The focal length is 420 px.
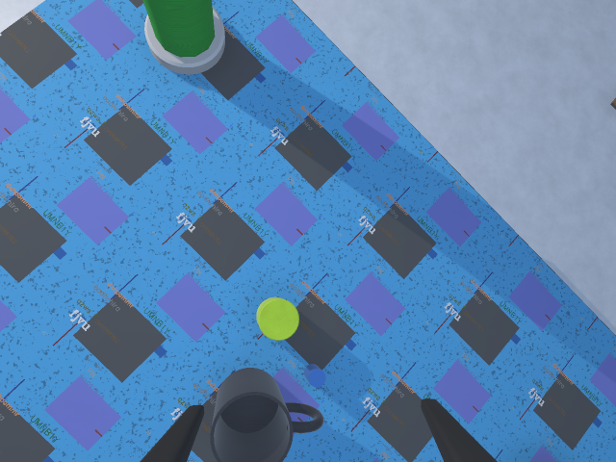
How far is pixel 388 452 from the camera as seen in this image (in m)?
0.492

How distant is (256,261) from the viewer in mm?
492

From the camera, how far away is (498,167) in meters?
1.252

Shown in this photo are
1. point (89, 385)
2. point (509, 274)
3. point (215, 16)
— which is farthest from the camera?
point (509, 274)

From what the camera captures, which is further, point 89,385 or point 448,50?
point 448,50

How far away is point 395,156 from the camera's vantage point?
1.758ft

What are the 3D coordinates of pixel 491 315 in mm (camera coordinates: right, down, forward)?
(230, 106, 533)

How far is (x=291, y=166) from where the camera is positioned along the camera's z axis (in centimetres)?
51.2

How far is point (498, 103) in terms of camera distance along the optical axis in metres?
1.276

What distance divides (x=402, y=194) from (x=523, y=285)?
19.5 centimetres

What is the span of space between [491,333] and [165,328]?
1.286ft

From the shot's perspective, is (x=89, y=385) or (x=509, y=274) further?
(x=509, y=274)

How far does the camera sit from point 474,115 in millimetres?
1258

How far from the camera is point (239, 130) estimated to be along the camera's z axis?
50.6 centimetres

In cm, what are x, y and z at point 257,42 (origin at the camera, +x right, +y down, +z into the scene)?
(-6.2, -23.2, 52.3)

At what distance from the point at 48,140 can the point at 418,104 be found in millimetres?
1010

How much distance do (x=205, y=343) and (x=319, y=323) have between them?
0.427 feet
